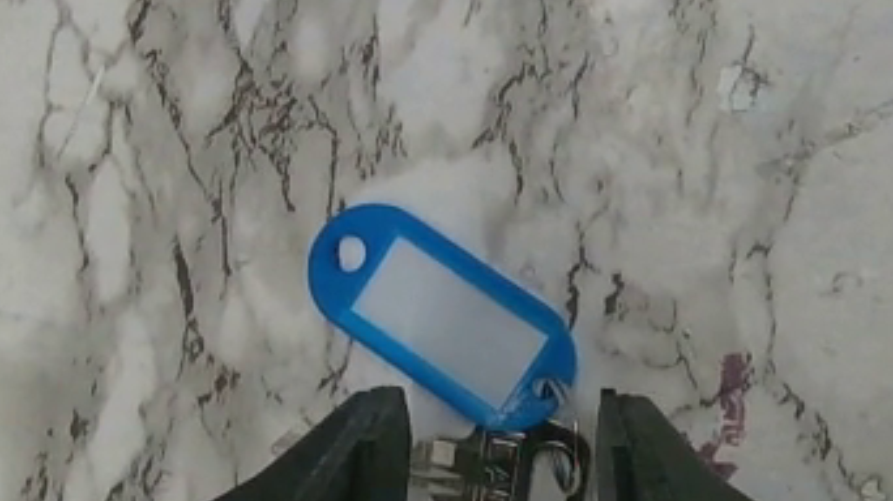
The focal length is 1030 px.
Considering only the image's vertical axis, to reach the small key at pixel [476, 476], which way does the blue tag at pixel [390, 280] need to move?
down
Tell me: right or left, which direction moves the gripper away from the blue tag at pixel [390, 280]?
right
